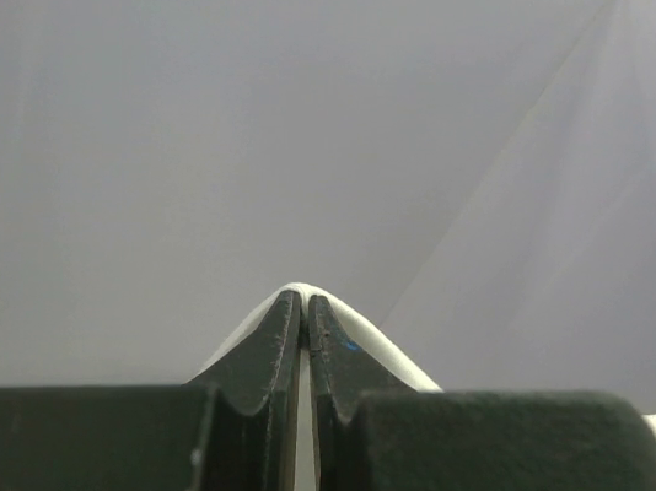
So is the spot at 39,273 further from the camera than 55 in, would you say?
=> no
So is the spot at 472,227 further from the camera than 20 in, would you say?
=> yes
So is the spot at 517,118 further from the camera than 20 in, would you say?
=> yes
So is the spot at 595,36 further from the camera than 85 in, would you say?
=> no
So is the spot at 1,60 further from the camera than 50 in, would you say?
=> no
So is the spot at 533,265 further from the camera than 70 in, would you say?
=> no
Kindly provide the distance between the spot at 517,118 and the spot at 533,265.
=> 11.7 in
